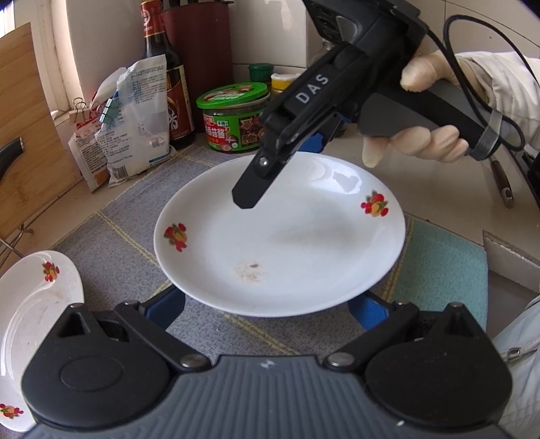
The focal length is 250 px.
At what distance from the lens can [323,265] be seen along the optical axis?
6.30 inches

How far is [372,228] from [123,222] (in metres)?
0.251

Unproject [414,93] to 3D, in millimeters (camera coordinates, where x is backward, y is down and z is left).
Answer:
(-136, -92, -101)

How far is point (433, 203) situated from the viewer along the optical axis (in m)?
0.259

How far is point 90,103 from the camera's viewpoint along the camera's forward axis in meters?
0.271

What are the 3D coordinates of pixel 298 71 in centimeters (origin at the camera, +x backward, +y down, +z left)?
(-34.4, -24.5, -4.7)

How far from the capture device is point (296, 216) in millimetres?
196

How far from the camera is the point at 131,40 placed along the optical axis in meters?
0.288

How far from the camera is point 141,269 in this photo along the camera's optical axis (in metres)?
0.204

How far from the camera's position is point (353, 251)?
16.1cm

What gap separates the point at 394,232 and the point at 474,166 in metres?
0.370

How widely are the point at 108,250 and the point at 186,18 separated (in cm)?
34.0

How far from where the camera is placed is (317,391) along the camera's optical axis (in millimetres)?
49

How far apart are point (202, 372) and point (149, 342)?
2.1 cm

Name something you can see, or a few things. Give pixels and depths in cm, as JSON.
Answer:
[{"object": "teal cloth", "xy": [442, 270], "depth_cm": 18.9}, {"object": "grey mat", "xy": [141, 216], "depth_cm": 25.5}]

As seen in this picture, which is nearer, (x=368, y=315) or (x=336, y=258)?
(x=368, y=315)

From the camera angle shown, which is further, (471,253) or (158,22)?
(158,22)

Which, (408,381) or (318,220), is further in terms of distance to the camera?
(318,220)
